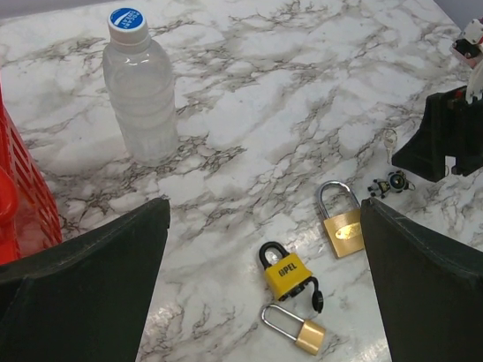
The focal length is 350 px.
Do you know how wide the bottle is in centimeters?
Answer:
6.2 centimetres
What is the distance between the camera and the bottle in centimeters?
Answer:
I'd say 31.6 centimetres.
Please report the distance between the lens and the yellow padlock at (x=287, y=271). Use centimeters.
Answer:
Looks like 38.9 centimetres.
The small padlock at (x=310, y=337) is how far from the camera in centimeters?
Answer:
The camera is 37.4 centimetres from the small padlock at (x=310, y=337).
